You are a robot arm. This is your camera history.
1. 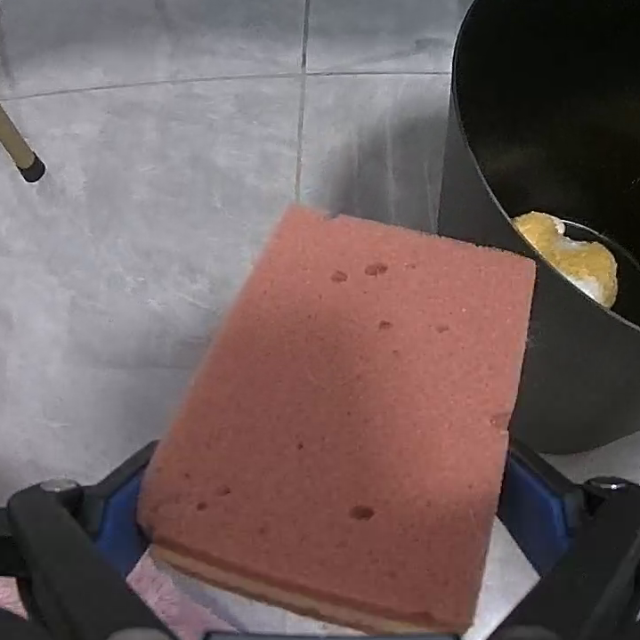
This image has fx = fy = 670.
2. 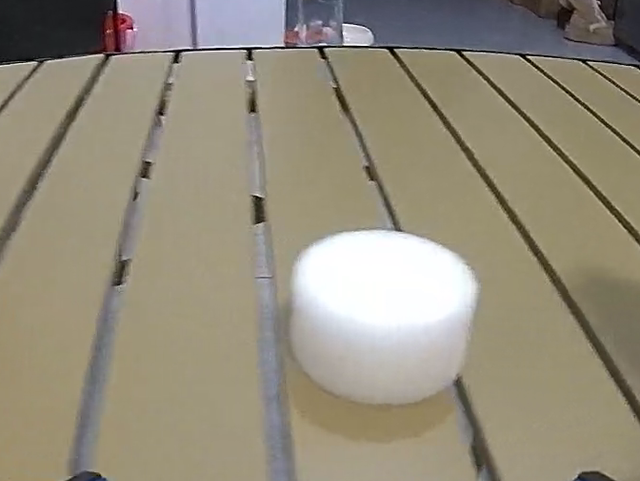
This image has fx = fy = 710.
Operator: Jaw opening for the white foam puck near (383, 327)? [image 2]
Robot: 5.8 cm
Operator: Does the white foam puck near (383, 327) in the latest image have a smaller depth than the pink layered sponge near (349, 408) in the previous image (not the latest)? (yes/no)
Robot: no
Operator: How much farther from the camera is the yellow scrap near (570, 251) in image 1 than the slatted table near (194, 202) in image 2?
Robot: 10.6 cm
